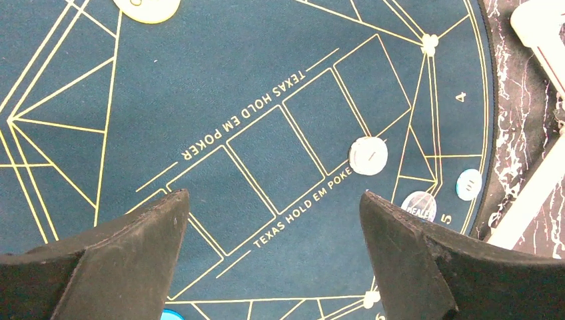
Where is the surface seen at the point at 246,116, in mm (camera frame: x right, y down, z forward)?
(-28, -41, 256)

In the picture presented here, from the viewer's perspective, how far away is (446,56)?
31.9 cm

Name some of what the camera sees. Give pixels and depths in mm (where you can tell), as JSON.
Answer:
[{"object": "white chip", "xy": [367, 155], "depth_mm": 303}, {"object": "clear dealer button", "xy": [418, 205]}, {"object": "pale blue chip", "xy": [468, 185], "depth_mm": 359}]

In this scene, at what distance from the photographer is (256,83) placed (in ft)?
0.835

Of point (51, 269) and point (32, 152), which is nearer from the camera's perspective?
point (51, 269)

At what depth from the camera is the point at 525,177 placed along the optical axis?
403mm

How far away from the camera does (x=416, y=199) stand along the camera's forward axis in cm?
33.3

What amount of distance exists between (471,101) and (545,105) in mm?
146

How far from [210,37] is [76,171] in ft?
0.491

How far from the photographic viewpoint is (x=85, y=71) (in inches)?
8.32

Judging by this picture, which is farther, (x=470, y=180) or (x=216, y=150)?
(x=470, y=180)

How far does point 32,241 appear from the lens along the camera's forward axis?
8.57 inches

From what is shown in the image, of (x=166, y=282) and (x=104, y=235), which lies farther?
(x=166, y=282)

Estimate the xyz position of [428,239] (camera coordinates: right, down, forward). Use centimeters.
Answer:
(4.5, 2.2, 8.4)

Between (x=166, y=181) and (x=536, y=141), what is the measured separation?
0.483 metres

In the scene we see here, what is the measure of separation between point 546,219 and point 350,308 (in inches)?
13.78

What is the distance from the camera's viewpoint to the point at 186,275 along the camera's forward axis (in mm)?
262

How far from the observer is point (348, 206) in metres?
0.307
